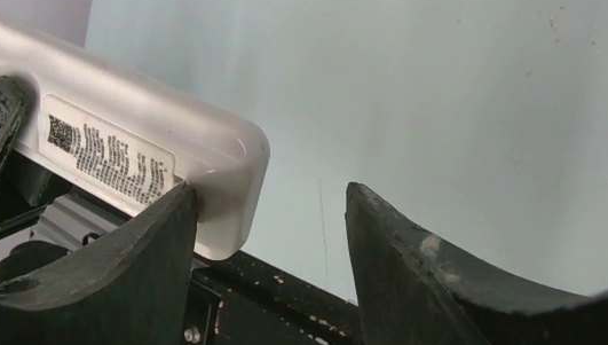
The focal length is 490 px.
Prompt: How far away from the viewer does the spot at pixel 165,12 sit?
Response: 49.4 cm

Prompt: Report the depth value at the spot at pixel 289,318.
Response: 36.7 cm

Prompt: From the camera, how far is the spot at pixel 562,282?
Response: 25.3 cm

Prompt: If you measured straight from the spot at pixel 562,282 to the spot at pixel 165,12 with a ruler, what would you get?
Response: 42.4 cm

Prompt: For this image, determine the depth of the spot at pixel 236,91.
Response: 41.6 cm

Prompt: Please determine whether the spot at pixel 116,144 is closer to the camera than the spot at pixel 392,267.
Response: no

Prompt: How far do you reckon the spot at pixel 392,267 is from the spot at pixel 236,91?
Response: 33.9 cm

